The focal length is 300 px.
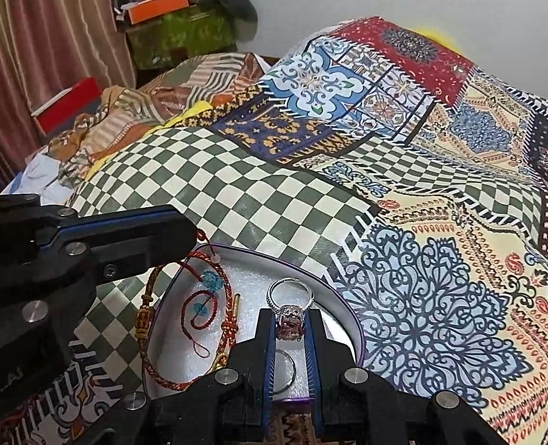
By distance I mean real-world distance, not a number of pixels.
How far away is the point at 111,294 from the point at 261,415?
5.75 inches

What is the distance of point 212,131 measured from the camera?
253 millimetres

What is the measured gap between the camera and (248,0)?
1187 mm

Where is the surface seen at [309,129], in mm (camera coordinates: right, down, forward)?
(36, -98, 300)

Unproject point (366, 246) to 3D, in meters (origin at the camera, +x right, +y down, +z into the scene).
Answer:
(0.054, 0.014, 0.168)

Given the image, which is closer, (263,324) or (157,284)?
(263,324)

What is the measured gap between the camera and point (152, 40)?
1.194m

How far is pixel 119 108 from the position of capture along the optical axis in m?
0.744

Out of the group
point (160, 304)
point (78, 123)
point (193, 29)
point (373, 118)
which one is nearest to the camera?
point (160, 304)

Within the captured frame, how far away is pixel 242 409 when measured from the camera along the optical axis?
0.065 m

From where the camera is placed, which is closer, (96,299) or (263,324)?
(263,324)

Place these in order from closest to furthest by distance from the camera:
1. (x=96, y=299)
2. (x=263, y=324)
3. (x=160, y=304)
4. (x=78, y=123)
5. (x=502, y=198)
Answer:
(x=263, y=324) < (x=160, y=304) < (x=96, y=299) < (x=502, y=198) < (x=78, y=123)

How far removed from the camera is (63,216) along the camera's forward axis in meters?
0.089

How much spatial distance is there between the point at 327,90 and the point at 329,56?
73mm

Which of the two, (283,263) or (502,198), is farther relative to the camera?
(502,198)

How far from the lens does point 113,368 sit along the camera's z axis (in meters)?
0.142

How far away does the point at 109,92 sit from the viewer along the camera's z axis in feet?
2.594

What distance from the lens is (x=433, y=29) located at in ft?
2.861

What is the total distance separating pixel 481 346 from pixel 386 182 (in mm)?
149

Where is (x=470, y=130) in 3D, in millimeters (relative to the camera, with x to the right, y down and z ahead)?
(293, -145, 361)

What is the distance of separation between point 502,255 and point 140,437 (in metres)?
0.226

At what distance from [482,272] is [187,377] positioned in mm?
184

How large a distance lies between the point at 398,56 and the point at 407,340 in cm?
45.4
